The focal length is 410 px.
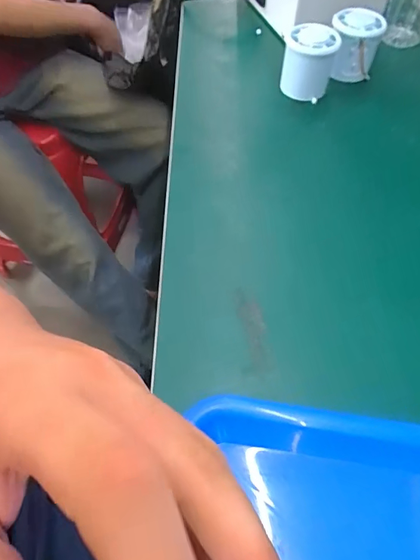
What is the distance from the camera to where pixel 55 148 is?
2.753ft

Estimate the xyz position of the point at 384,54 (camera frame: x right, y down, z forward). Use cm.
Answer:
(22.7, -29.3, 52.7)

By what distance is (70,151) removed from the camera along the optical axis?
0.851 metres

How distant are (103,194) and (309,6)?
98.5 cm

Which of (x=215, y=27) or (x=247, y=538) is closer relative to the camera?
(x=247, y=538)

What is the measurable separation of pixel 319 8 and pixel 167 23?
1.089 feet

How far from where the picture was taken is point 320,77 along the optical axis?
1.459ft

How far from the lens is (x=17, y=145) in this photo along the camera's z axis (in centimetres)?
74.7

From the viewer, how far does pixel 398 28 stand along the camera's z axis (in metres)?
0.538

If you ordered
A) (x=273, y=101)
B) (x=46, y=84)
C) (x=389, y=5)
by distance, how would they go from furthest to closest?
(x=46, y=84)
(x=389, y=5)
(x=273, y=101)

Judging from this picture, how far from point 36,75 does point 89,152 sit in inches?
6.65

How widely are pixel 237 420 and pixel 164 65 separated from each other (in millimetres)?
682

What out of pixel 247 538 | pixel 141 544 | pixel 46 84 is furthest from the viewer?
pixel 46 84

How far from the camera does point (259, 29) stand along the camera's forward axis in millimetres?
541

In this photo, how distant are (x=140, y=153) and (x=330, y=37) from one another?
0.492 meters

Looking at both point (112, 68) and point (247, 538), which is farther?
point (112, 68)

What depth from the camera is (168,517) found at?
0.087 meters

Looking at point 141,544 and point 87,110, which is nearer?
point 141,544

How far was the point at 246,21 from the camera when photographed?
0.555 m

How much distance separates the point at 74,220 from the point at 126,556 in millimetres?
776

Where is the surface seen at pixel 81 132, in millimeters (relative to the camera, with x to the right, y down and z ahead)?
(-260, -298, 819)

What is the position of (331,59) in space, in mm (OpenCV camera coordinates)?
(129, -233, 430)

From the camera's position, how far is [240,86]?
49.4 cm
